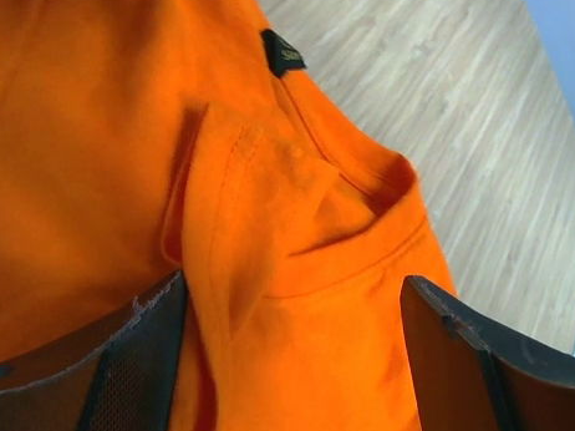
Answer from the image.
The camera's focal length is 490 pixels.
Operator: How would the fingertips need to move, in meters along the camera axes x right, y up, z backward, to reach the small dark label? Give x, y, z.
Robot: (-0.005, 0.078, -0.028)
